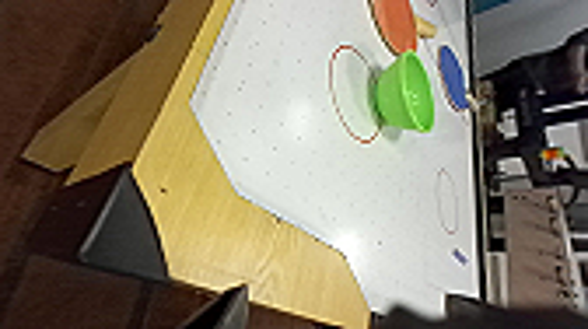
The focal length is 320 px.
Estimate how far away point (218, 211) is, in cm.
20.2
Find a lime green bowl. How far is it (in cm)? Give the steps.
Pixel: (404, 103)
Opposite edges: (404, 54), (404, 127)
Apparent size = 127 - 54 = 73 px
Physical size: about 9.0 cm
Depth = focal length * physical size / apparent size = 320 * 9.0 / 73 = 39.5 cm
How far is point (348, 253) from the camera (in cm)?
33.4
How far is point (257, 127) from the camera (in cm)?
26.5
